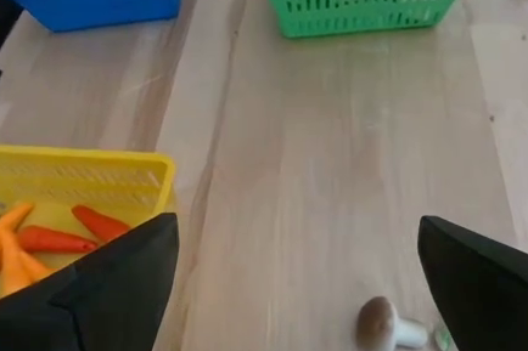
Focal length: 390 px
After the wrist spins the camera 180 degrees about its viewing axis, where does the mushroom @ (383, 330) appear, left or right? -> left
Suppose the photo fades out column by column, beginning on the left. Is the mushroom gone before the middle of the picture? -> no
